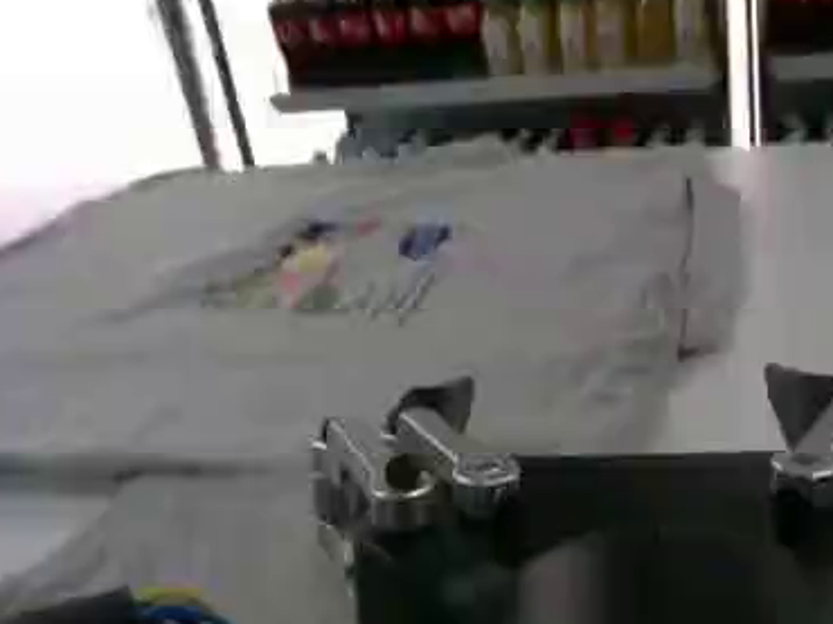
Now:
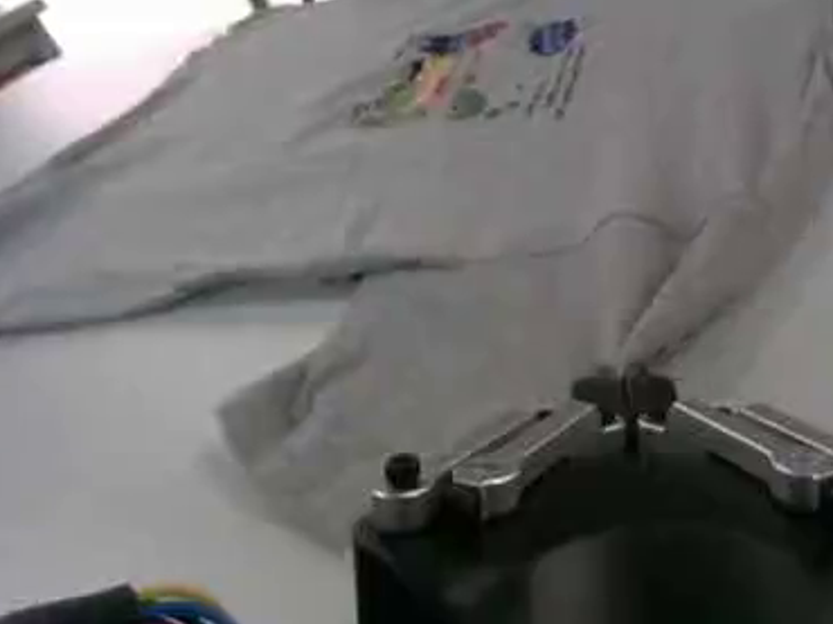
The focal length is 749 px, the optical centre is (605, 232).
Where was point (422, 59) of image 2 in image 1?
[292, 245]
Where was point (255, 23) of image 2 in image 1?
[157, 182]
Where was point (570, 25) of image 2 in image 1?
[445, 232]
